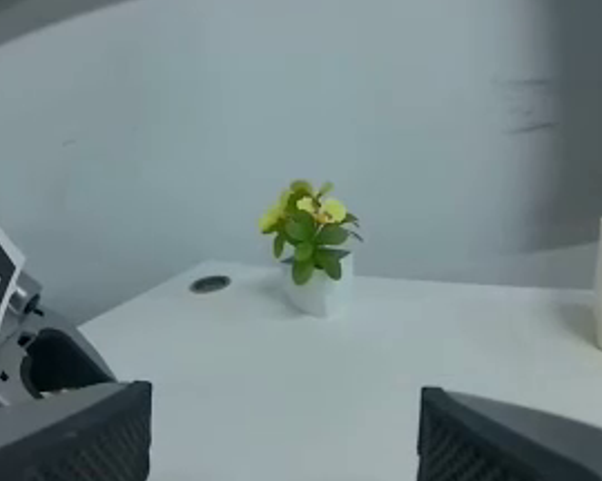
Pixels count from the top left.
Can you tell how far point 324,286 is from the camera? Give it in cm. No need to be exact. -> The depth is 37 centimetres.
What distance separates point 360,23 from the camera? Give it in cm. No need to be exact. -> About 61 centimetres from the camera.
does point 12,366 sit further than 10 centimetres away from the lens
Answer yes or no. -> Yes
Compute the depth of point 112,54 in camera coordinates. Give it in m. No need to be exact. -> Maybe 0.61 metres.
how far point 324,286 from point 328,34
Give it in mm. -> roughly 538 millimetres
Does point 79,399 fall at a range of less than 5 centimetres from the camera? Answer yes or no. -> No
